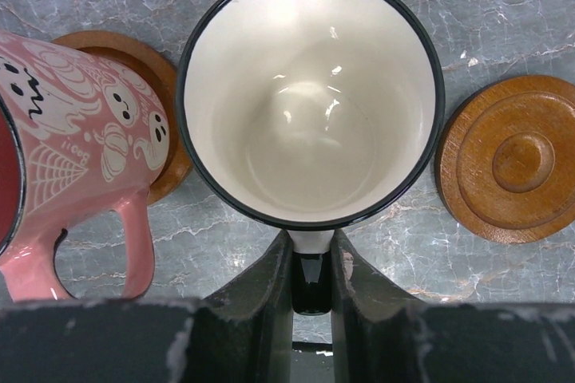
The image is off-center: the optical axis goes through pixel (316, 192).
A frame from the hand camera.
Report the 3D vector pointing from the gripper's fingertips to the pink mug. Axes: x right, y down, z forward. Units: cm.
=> (-8.3, -3.6, -3.0)
